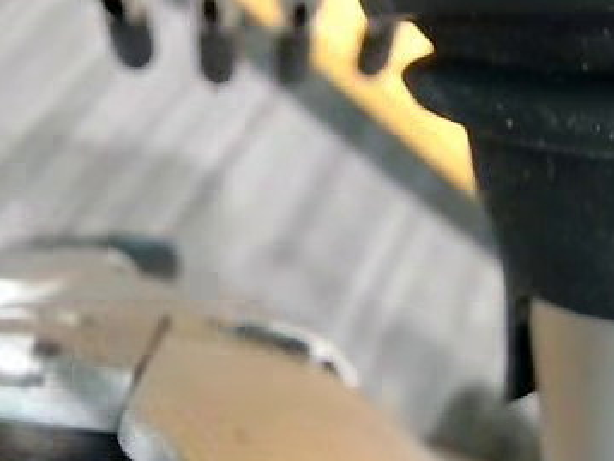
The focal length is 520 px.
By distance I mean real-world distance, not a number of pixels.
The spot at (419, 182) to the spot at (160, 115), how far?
Around 362 millimetres
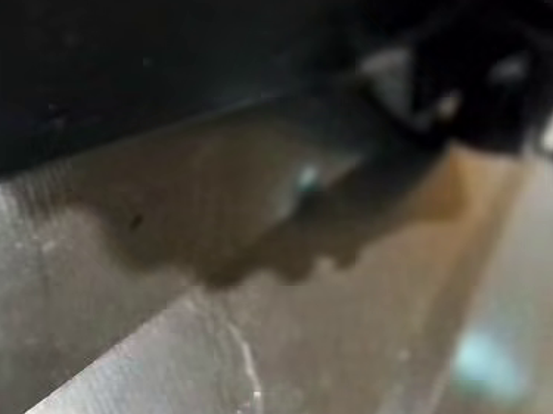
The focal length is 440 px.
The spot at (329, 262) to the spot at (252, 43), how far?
Around 46 millimetres
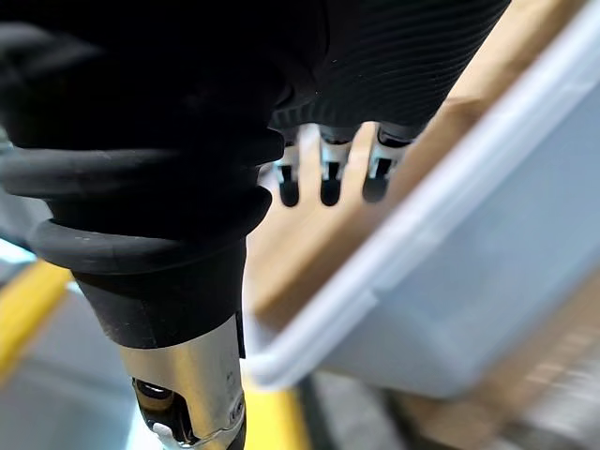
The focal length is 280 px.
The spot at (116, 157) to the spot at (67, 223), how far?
Around 22 millimetres
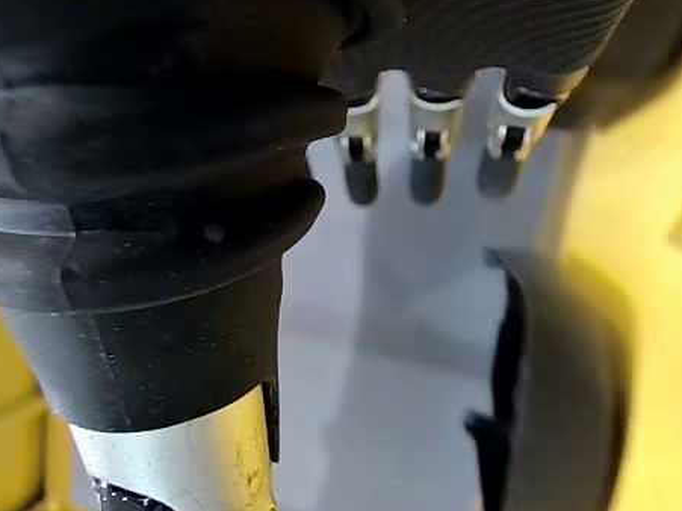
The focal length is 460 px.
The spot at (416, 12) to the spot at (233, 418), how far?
Around 83 millimetres
